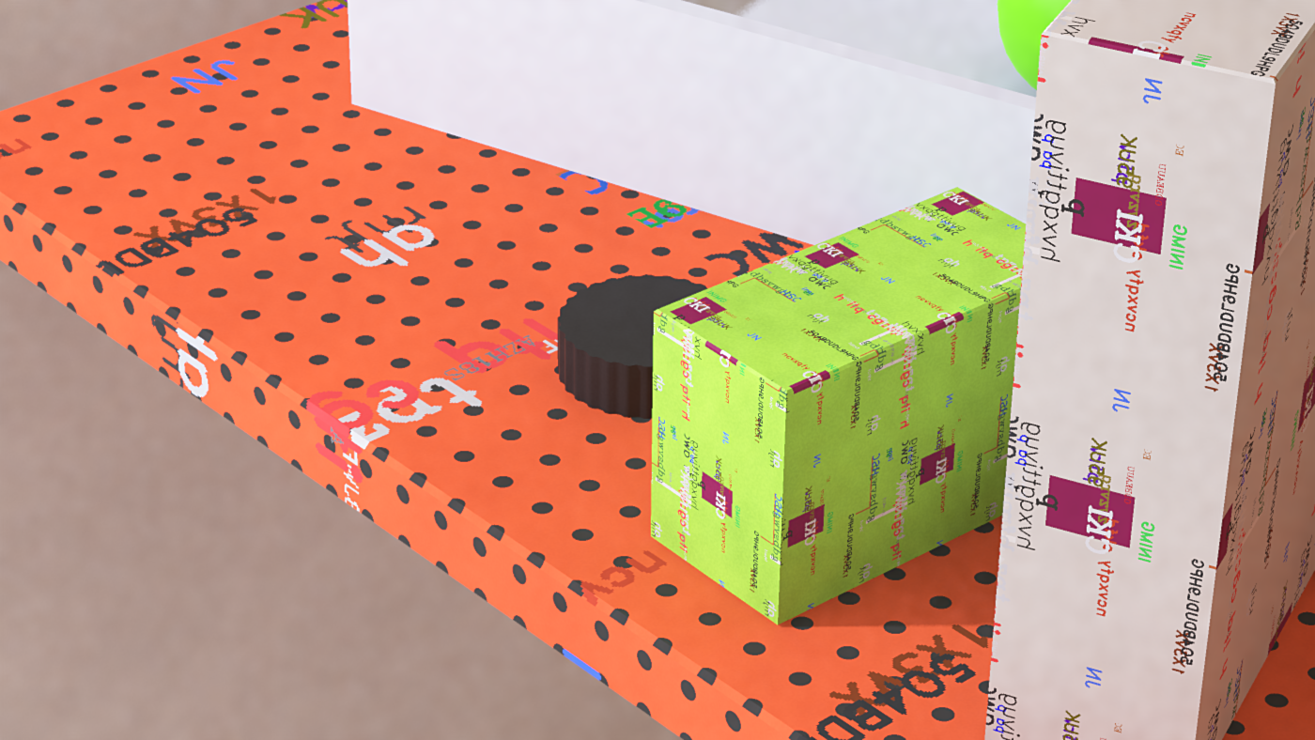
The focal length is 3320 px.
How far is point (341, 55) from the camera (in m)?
1.281
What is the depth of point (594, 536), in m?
1.005
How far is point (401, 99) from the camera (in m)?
1.233
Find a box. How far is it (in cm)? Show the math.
Pixel: (839, 405)
Edge pixels: (788, 257), (911, 559)
Apparent size = sqrt((911 - 788)**2 + (559 - 257)**2) = 326 px
Physical size ~ 9.8 cm
Distance = focal length * physical size / apparent size = 3320 * 9.8 / 326 = 99.8 cm
